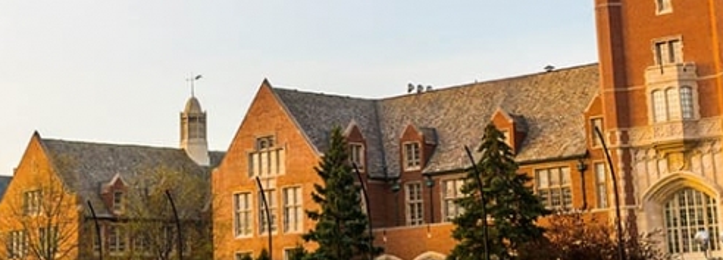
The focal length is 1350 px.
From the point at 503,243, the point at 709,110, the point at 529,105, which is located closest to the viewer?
the point at 503,243

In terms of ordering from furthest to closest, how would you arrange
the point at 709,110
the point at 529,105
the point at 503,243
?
1. the point at 529,105
2. the point at 709,110
3. the point at 503,243

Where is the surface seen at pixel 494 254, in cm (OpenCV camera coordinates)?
(432, 406, 4413)

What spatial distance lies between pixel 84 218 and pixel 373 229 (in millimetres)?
15906

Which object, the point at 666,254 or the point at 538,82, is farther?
the point at 538,82

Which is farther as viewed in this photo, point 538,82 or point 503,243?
point 538,82

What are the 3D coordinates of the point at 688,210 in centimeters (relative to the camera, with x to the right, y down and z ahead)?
(1327, 327, 5518)

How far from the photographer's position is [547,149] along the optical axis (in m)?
61.1

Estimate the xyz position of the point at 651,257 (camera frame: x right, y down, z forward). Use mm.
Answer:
(10381, 4567, 48672)

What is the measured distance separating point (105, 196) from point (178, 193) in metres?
9.88

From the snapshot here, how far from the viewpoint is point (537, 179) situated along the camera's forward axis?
6140 centimetres

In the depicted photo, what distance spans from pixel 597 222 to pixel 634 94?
657 cm

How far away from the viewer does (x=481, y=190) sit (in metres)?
44.5

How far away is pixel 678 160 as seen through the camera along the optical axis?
5469 centimetres

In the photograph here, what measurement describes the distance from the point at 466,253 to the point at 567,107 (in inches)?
741

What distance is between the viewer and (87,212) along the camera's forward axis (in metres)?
73.4

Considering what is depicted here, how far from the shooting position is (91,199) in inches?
2928

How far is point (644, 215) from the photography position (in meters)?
55.6

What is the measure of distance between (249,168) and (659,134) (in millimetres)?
23157

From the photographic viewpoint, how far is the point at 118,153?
260 ft

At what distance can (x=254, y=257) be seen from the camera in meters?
67.9

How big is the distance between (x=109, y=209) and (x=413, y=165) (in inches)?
727

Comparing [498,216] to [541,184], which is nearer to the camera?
[498,216]
